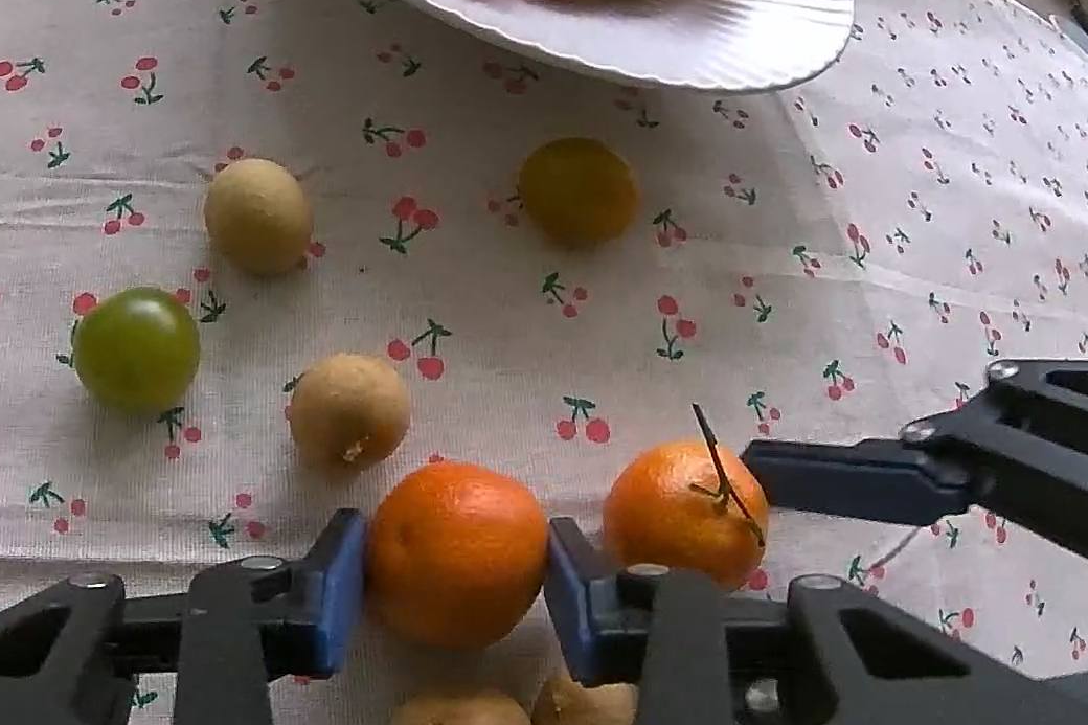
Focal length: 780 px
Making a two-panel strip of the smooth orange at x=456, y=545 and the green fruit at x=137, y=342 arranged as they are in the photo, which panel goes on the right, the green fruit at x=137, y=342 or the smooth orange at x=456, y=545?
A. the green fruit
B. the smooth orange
B. the smooth orange
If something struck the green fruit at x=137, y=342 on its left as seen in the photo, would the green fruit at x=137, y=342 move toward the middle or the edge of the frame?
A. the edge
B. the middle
B. the middle
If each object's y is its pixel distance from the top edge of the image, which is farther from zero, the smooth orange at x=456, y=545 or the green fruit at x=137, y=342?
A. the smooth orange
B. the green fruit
A. the smooth orange
